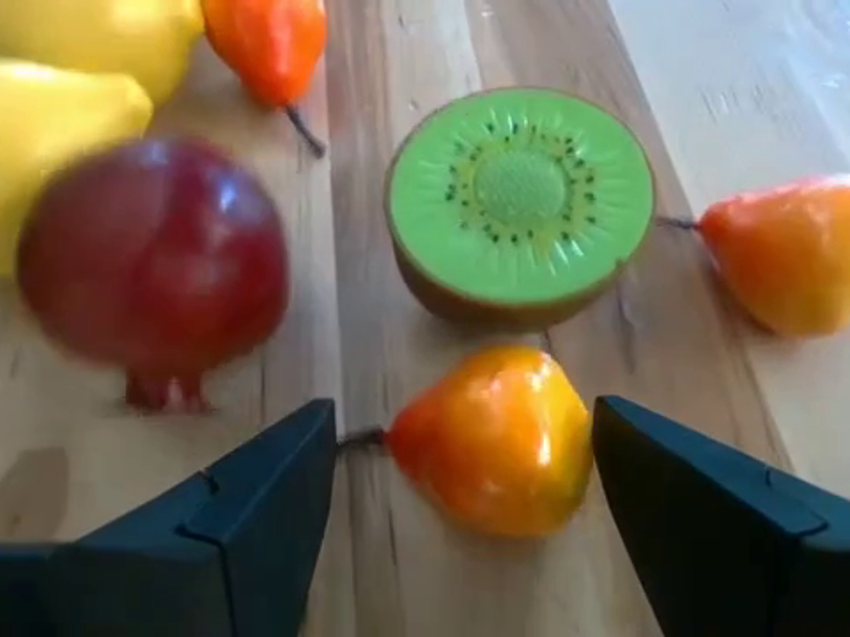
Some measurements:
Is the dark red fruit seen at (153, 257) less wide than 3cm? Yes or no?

no

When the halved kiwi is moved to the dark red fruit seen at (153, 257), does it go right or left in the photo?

left

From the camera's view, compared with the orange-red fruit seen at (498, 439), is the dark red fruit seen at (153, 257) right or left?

left

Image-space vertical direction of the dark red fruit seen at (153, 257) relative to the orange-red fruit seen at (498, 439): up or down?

up

